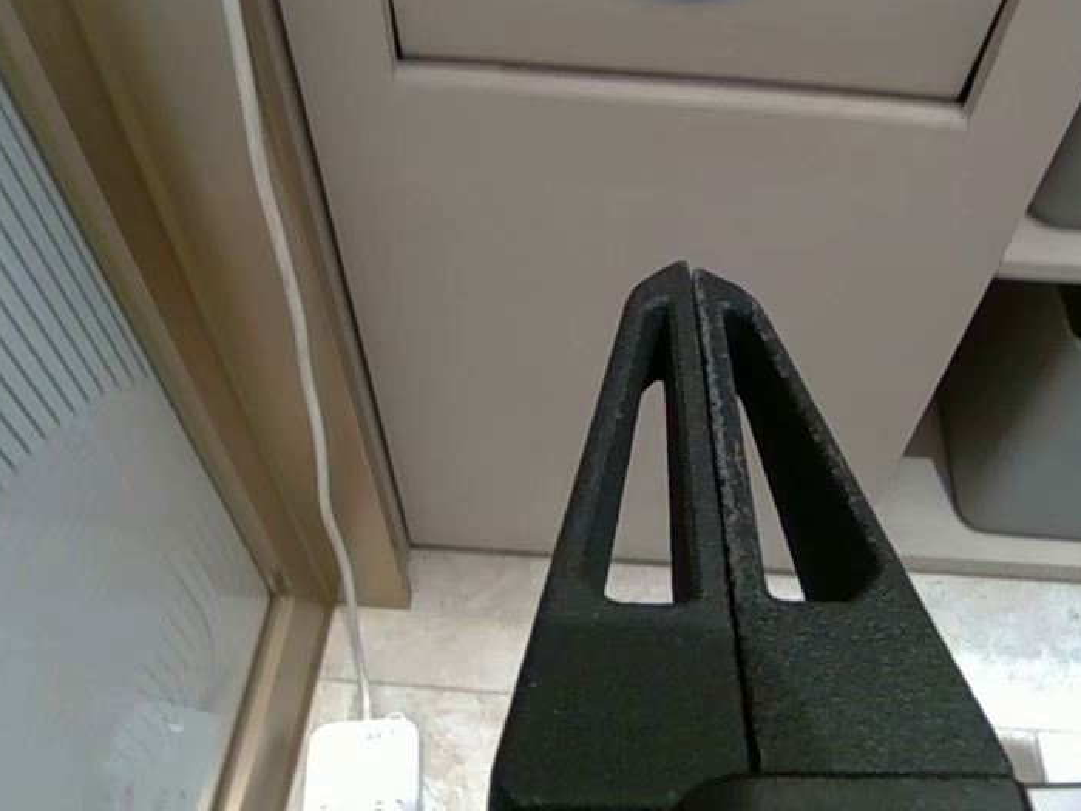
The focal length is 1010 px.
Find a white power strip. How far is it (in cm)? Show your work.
Pixel: (360, 779)
Endpoints: (303, 788), (419, 788)
Apparent span = 419 - 303 = 116 px
Physical span ≈ 9.6 cm
Depth = focal length · physical span / apparent span = 1010 · 9.6 / 116 = 83.6 cm
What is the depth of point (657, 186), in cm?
59.2
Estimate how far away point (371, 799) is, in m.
0.827
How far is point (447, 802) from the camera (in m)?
0.856
